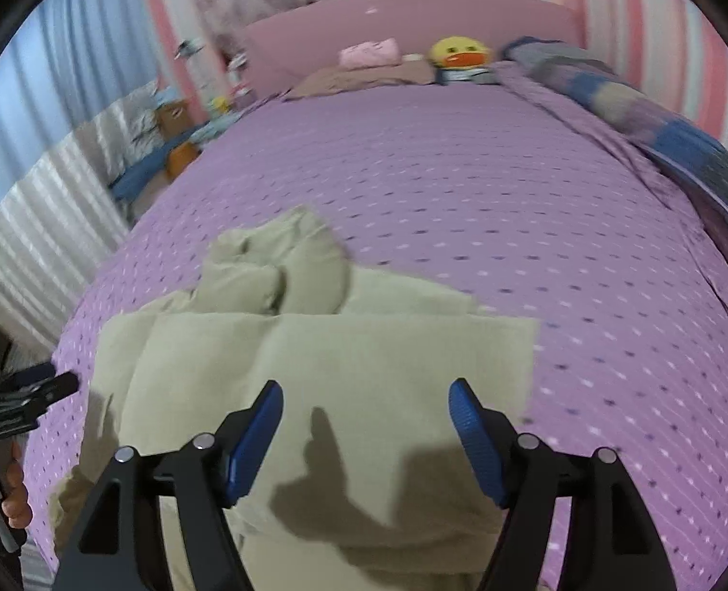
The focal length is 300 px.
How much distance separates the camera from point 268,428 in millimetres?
92

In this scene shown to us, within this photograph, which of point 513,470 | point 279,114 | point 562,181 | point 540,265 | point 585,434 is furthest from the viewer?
point 279,114

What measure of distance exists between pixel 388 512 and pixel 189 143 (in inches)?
83.22

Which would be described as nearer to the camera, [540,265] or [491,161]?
[540,265]

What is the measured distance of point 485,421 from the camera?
0.081m

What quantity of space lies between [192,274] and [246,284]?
229 millimetres

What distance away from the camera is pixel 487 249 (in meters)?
0.376

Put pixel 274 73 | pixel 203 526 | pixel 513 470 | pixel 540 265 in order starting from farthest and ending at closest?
pixel 274 73 > pixel 540 265 > pixel 513 470 > pixel 203 526

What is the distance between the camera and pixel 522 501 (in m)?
0.047

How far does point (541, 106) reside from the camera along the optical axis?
75.1cm

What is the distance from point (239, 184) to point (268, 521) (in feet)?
2.301

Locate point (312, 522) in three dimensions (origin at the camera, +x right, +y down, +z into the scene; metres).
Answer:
(-0.028, 0.122, 0.123)

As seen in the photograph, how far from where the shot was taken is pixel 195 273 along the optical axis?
0.458 meters

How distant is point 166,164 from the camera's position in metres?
1.474

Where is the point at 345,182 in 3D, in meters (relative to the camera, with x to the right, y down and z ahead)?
(-0.035, -0.216, 0.540)

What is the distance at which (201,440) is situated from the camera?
2.68 inches

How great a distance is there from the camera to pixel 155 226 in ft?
2.050

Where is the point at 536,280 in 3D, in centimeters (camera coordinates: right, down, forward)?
(21.8, -2.1, 33.2)

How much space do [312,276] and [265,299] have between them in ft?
0.183

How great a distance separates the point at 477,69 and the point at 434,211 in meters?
1.204

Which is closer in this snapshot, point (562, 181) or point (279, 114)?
point (562, 181)

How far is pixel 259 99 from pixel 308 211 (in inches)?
66.70

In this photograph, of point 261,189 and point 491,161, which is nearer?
point 491,161
